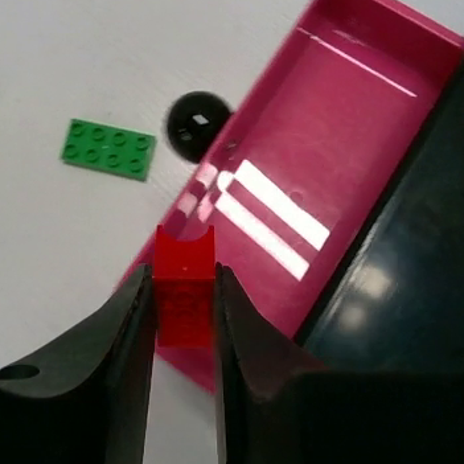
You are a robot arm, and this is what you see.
(1) Before the grasp: does the round dark knob at pixel (200, 114) fit within a 4 centimetres grip aperture?
Solution: yes
(2) Depth comparison between the round dark knob at pixel (200, 114) and the small red lego at pixel (185, 265): which is farther?
Solution: It's the round dark knob.
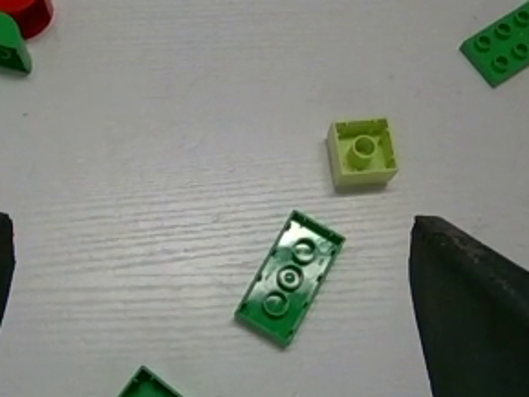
(3) Before the grasp: does the green brick at pixel (297, 262) fit within a 7 centimetres grip aperture?
Solution: yes
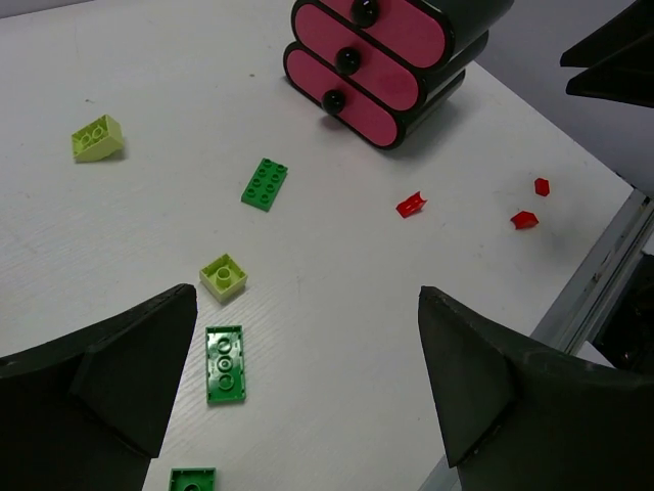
(4) Before the grasp: does the small green square at pixel (223, 278) fit within a 2 centimetres grip aperture?
Solution: no
